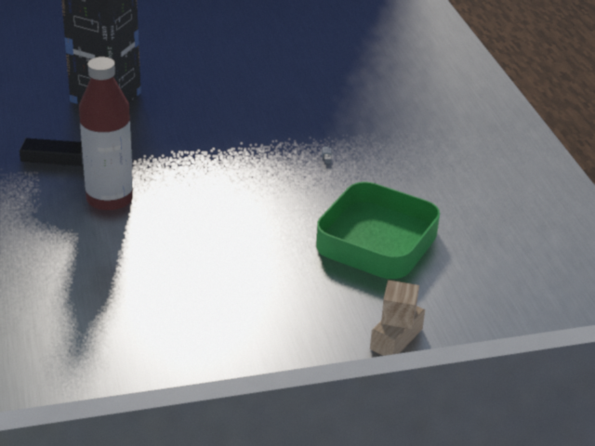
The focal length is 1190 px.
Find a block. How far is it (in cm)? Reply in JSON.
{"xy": [400, 304], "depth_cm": 123.3}
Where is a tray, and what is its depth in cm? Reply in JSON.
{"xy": [377, 229], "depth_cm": 143.4}
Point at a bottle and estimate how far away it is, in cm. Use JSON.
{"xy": [106, 138], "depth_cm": 139.0}
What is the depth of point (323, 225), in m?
1.42
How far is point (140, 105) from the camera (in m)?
1.65
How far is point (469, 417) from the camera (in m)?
1.04
